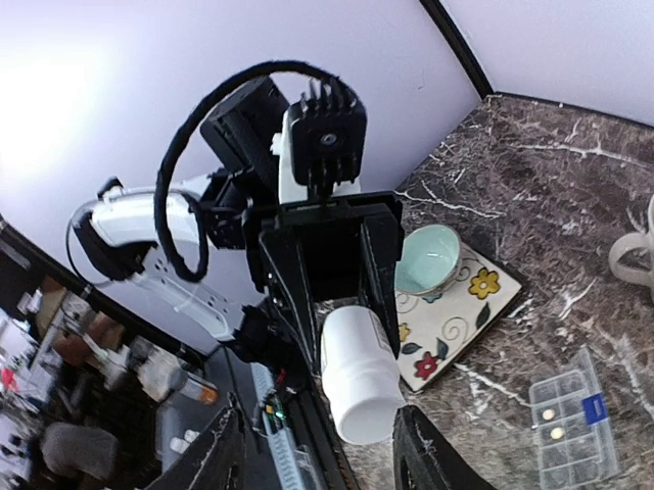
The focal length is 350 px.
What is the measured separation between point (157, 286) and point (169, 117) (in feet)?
1.12

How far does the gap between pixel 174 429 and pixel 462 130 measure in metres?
1.01

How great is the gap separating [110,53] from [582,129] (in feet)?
2.88

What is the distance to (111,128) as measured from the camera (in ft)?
1.91

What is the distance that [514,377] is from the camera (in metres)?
0.36

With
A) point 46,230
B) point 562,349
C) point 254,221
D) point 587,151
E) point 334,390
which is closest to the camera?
point 334,390

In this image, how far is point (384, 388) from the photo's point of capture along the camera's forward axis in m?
0.12

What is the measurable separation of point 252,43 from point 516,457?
777mm

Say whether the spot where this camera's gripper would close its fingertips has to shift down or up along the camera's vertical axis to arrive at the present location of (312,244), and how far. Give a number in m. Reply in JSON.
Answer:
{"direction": "up", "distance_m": 0.053}

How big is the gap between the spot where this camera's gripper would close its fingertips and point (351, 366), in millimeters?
41

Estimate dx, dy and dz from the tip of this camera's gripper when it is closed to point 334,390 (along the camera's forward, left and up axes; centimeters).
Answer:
(3.6, -0.6, -0.5)

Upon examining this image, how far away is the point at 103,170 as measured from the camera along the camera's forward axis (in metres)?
0.61

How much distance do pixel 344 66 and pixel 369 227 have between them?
0.60 metres

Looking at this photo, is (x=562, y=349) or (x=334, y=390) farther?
(x=562, y=349)

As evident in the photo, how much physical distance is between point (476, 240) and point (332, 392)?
470 millimetres

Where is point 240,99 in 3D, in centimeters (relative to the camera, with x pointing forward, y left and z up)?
(23.3, 5.5, 10.6)

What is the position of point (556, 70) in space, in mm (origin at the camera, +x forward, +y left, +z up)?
(509, -461, 338)

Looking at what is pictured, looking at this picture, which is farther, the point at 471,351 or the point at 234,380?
the point at 234,380

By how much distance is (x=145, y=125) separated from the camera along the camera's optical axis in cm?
60.2

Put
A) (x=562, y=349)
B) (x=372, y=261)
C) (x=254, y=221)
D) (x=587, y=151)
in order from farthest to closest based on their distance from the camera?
1. (x=587, y=151)
2. (x=562, y=349)
3. (x=254, y=221)
4. (x=372, y=261)

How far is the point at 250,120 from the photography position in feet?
0.78

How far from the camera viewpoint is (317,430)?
50.3 cm

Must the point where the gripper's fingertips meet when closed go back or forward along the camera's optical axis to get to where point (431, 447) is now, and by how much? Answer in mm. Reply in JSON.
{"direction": "back", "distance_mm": 25}

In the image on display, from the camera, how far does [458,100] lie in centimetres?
77.3

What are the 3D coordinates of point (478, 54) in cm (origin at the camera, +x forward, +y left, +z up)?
(68.3, -38.1, 45.2)

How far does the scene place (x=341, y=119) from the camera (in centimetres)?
14.6

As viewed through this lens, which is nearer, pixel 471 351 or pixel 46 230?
pixel 471 351
